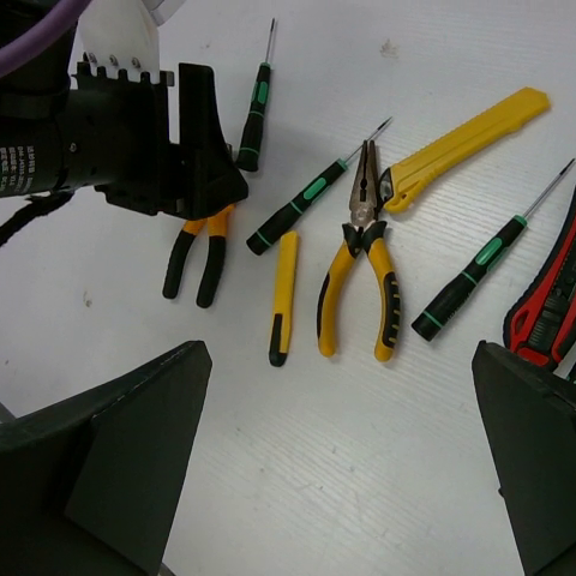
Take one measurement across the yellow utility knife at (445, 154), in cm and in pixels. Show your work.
Real size ≈ 12.4 cm
Endpoints: (382, 199), (537, 90)
Size in the image = √((537 - 382)² + (199 - 90)²) = 189 px
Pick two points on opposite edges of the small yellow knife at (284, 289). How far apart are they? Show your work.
Real size ≈ 10.1 cm
Endpoints: (277, 366), (290, 232)
Size in the image = √((290 - 277)² + (366 - 232)²) = 135 px
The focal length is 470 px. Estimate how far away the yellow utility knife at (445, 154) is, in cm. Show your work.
Distance = focal length · real size / size in the image = 470 · 12.4 / 189 = 30.8 cm
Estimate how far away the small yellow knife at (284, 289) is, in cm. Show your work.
Distance = focal length · real size / size in the image = 470 · 10.1 / 135 = 35.2 cm
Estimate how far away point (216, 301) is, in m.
0.388
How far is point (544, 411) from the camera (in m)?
0.095
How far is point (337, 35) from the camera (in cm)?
39.1
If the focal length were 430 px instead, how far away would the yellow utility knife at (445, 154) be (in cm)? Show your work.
Distance = focal length · real size / size in the image = 430 · 12.4 / 189 = 28.2 cm
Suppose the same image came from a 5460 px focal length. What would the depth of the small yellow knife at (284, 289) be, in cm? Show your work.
Distance = focal length · real size / size in the image = 5460 · 10.1 / 135 = 408.5 cm
